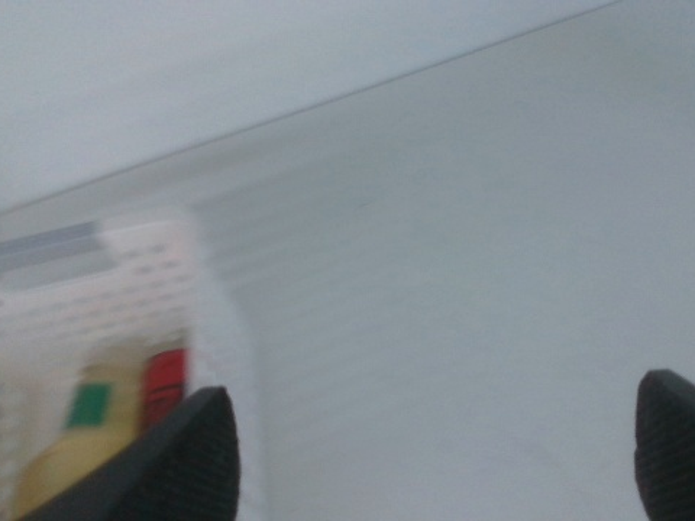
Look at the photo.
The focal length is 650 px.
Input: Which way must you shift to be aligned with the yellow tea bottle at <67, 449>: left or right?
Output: left
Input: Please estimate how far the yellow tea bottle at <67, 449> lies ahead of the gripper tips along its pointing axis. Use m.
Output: 0.225m
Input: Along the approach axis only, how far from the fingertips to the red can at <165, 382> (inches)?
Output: 11.1in
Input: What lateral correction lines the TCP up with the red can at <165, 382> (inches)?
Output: left: 6.9in
